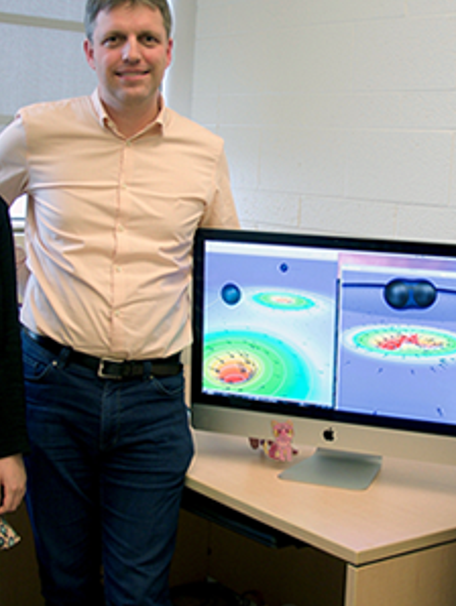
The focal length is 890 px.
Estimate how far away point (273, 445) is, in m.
1.879
